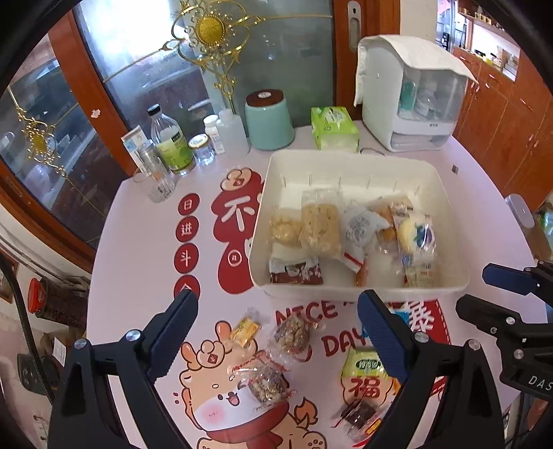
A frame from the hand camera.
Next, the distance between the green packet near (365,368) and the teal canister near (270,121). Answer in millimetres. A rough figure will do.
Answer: 503
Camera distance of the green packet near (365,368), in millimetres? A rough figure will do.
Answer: 234
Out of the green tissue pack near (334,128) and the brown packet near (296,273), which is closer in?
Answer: brown packet
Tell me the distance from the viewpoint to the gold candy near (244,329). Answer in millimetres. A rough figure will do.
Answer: 285
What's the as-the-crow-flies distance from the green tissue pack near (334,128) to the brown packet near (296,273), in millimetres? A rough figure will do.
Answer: 333
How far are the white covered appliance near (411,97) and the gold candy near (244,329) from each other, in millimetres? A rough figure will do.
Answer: 578
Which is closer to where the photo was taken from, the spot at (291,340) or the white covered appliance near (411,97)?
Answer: spot at (291,340)
